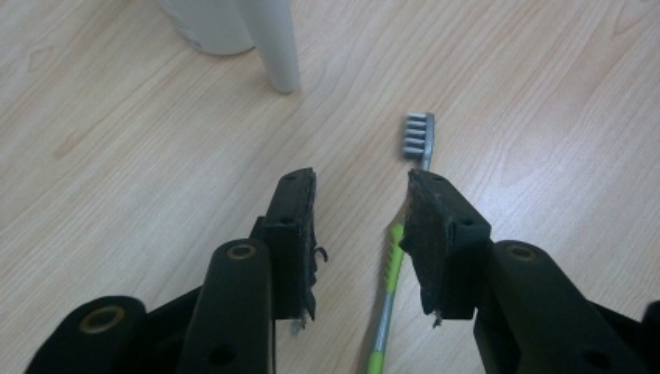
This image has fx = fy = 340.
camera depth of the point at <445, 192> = 9 cm
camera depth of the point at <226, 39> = 20 cm
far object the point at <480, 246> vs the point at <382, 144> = the point at <382, 144>
